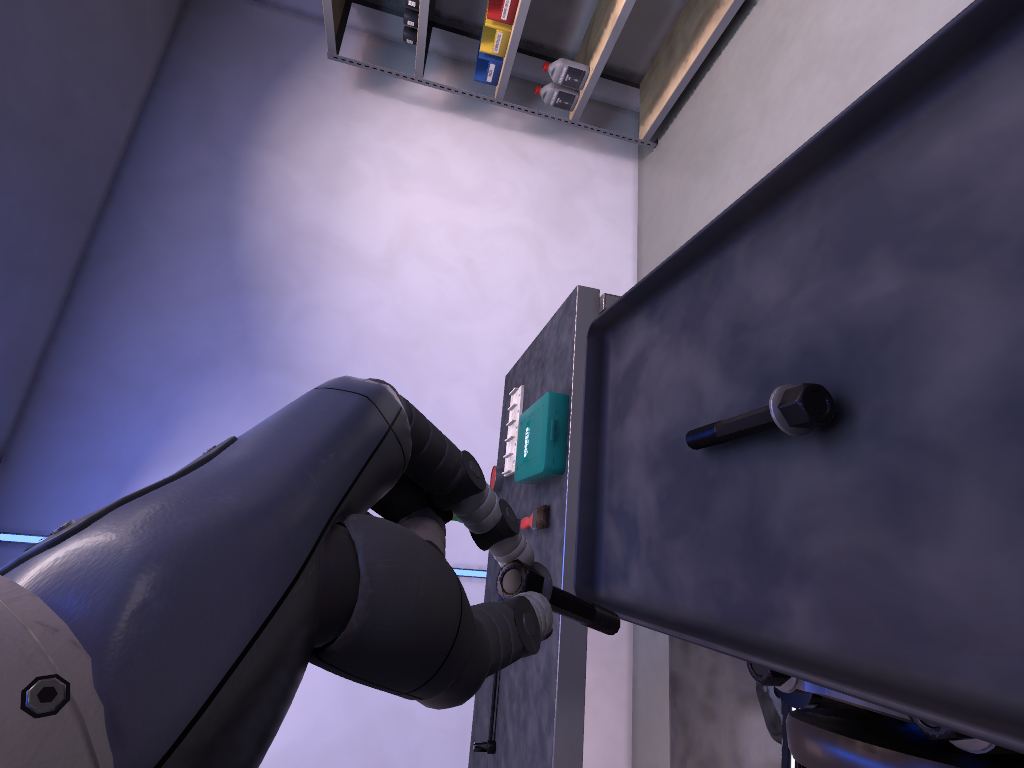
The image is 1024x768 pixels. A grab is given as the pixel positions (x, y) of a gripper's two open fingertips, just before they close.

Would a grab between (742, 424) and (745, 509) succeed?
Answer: No

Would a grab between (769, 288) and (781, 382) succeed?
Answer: No

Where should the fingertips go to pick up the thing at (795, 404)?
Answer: [[764, 410], [884, 399]]

